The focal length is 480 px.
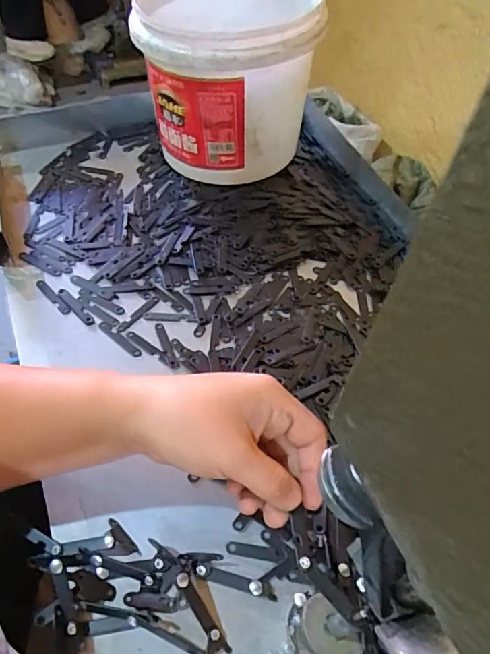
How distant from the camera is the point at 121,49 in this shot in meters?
2.100

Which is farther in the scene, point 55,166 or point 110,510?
point 55,166

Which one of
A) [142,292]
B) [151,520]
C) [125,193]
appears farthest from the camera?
[125,193]

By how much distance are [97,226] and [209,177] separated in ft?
0.453

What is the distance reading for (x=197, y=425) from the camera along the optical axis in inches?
9.95

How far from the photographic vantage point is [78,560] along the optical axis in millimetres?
301

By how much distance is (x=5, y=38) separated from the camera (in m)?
2.139

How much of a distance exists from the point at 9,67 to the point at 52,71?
0.687 ft

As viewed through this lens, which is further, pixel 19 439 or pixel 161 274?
pixel 161 274

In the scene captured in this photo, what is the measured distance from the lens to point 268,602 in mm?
300

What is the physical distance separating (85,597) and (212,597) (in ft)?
0.265

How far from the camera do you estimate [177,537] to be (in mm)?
320

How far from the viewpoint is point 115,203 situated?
1.750 feet

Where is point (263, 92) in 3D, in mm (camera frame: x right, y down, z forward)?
(16, -220, 475)

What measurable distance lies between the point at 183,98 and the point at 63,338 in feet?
0.848

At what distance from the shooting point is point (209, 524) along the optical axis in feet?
1.074

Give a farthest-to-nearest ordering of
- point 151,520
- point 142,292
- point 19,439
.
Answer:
point 142,292 → point 151,520 → point 19,439

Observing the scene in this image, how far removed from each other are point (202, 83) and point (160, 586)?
0.425 meters

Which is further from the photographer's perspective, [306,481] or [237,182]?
[237,182]

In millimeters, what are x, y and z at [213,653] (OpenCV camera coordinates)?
(-19, 197, 277)

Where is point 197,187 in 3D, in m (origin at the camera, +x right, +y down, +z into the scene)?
(-0.055, -0.157, 0.558)

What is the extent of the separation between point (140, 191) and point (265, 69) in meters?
0.183

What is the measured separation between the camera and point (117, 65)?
2164 mm
